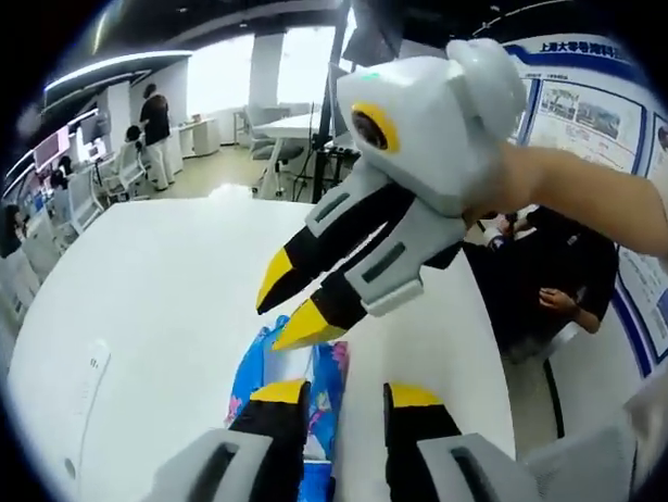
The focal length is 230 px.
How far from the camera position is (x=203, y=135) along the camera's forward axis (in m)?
3.258

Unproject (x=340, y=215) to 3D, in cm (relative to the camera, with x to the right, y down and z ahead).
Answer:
(0.4, -2.1, 13.6)

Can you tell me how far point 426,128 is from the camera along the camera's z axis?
7.4cm

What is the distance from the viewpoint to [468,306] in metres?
0.314

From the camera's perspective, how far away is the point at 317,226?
0.140 m

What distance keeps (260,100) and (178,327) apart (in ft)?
14.262

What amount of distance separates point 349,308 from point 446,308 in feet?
0.849

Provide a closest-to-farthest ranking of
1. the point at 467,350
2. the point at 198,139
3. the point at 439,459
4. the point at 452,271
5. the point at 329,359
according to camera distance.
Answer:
1. the point at 439,459
2. the point at 329,359
3. the point at 467,350
4. the point at 452,271
5. the point at 198,139

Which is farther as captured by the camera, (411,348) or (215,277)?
(215,277)

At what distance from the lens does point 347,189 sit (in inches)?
5.57

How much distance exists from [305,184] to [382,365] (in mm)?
2415

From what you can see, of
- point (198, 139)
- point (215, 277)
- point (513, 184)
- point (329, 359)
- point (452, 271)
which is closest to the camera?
point (513, 184)

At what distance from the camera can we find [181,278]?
317 mm

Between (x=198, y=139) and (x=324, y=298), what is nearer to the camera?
(x=324, y=298)

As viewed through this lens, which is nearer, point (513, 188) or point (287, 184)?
point (513, 188)

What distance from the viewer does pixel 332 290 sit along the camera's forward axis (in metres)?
0.122

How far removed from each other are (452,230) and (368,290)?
5.2 cm

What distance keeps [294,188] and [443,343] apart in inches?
91.82

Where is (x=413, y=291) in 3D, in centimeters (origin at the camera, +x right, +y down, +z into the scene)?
(3.9, 2.0, 10.6)

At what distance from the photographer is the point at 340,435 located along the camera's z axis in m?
0.170

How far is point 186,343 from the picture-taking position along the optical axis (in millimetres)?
232

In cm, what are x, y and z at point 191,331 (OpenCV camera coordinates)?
(-19.1, 10.0, 24.7)

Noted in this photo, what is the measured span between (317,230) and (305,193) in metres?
2.282
